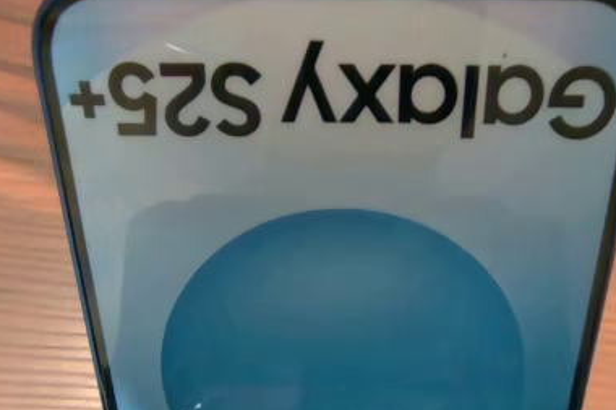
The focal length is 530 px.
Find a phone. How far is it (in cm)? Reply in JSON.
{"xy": [342, 158], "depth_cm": 6.8}
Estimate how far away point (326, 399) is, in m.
0.08
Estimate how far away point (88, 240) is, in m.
0.07
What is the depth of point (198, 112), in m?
0.07
